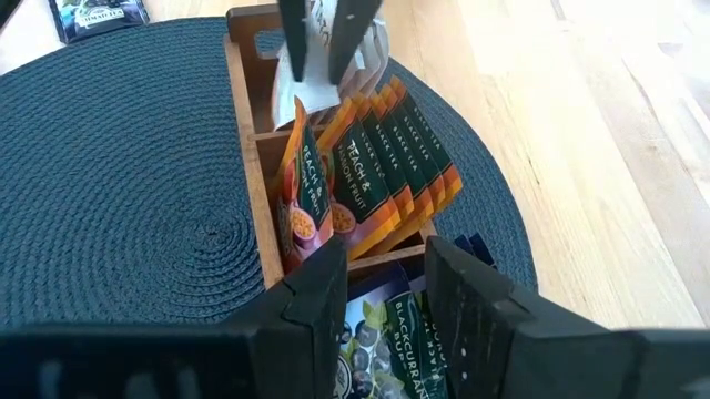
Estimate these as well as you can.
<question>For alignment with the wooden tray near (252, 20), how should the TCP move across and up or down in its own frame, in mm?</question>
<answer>left by 72 mm / up by 81 mm</answer>
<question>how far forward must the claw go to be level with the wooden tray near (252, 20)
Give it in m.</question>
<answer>0.138 m</answer>
